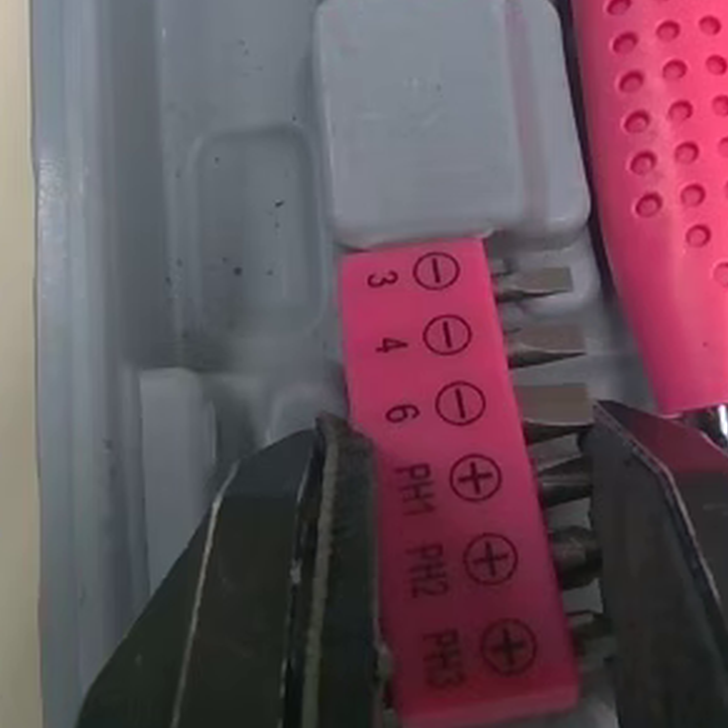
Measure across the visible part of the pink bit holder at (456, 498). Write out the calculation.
Real span ≈ 4.7 cm
Edges: (417, 243), (491, 720)
Span in the image = √((491 − 417)² + (720 − 243)²) = 483 px
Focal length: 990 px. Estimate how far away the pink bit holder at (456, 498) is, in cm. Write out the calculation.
Depth = focal length × real span ÷ span in the image = 990 × 4.7 ÷ 483 = 9.6 cm
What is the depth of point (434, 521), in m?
0.093
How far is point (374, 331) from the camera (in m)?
0.101
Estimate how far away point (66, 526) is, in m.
0.101
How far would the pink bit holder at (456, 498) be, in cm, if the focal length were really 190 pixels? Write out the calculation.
Depth = focal length × real span ÷ span in the image = 190 × 4.7 ÷ 483 = 1.8 cm
